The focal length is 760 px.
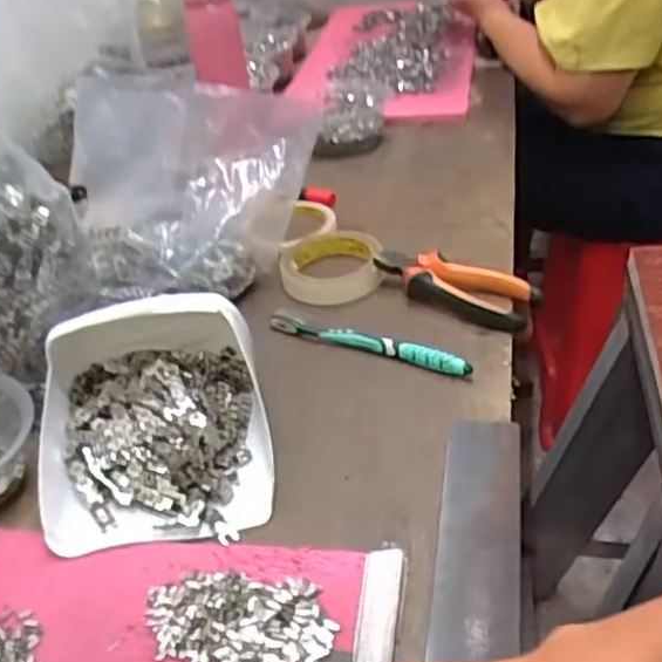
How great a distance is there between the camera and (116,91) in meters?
0.694

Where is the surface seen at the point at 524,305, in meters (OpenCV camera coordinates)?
(0.169, -0.022, 0.658)

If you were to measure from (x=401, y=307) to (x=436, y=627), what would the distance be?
32.8 cm

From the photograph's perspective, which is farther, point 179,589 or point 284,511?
point 284,511

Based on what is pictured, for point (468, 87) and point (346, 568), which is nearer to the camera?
point (346, 568)

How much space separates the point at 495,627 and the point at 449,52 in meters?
1.028

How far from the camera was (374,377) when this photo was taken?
0.600 metres

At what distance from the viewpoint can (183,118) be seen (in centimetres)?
67.6

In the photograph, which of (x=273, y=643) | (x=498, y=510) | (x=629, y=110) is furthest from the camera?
(x=629, y=110)

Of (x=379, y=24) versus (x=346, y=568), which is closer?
(x=346, y=568)

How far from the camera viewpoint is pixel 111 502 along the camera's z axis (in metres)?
0.503

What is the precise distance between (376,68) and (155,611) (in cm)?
90.2

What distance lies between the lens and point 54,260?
1.824 feet

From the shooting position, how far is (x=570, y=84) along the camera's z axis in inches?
41.06

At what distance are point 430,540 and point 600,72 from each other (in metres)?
0.812

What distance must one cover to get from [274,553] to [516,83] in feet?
2.926

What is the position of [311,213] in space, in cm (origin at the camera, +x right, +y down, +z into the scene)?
(-2.1, -12.7, 82.7)

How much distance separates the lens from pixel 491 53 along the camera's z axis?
3.951 ft

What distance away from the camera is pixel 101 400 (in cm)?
54.4

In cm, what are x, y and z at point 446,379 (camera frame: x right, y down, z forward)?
(8.9, 3.7, 57.9)

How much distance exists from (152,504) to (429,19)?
1099 mm

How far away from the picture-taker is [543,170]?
46.52 inches

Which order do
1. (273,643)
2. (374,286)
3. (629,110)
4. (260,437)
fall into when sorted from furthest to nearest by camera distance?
(629,110)
(374,286)
(260,437)
(273,643)
